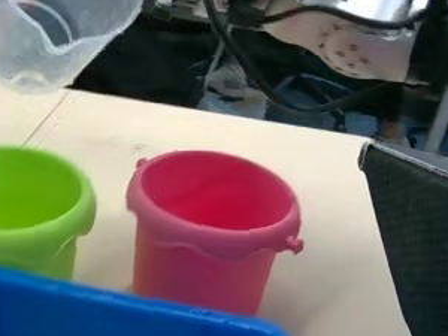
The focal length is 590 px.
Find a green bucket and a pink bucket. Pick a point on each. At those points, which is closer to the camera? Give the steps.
Green bucket: pixel (26, 239), depth: about 32.6 cm
Pink bucket: pixel (185, 197), depth: about 41.9 cm
Depths: 32.6 < 41.9
Closer: green bucket
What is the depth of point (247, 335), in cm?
28.4
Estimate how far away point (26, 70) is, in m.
0.412
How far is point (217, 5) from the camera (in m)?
0.394
